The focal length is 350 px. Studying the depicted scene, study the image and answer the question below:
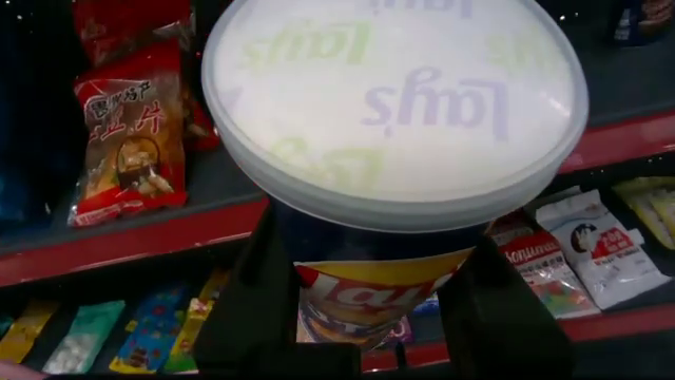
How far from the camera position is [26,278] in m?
0.46

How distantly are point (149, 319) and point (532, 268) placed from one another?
0.87m

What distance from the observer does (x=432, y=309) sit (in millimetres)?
664

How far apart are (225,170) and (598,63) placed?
0.51m

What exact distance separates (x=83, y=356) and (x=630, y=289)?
45.11 inches

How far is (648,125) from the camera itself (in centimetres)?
33.8

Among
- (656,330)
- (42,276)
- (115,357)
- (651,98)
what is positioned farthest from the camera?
(115,357)

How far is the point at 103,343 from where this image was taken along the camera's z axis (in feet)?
2.74

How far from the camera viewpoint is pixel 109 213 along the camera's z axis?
44.9 cm

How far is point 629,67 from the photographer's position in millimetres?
413

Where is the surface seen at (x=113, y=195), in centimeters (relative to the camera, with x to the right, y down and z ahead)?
(-29.8, -0.2, 44.6)

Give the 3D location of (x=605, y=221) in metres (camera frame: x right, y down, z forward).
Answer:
(0.533, 0.047, 0.683)

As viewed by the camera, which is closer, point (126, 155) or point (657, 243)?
point (126, 155)

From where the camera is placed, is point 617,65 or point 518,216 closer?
point 617,65

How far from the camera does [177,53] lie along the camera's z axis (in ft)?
1.68

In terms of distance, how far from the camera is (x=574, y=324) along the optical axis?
0.61m

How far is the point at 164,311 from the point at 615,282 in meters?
0.97
